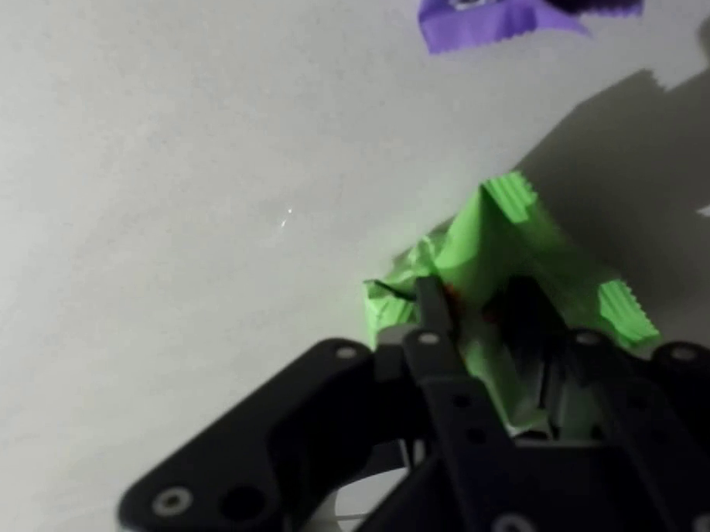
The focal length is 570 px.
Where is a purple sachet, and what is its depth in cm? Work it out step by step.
Pixel: (481, 8)
Endpoints: (418, 14), (631, 14)
Size in pixels = 631 - 418 = 213 px
Real size ≈ 4.6 cm
Depth = focal length × real size / size in pixels = 570 × 4.6 / 213 = 12.3 cm
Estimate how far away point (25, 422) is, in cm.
25.3
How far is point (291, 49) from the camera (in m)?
0.14
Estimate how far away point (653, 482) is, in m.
0.08
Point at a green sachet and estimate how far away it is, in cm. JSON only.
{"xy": [502, 240], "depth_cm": 15.8}
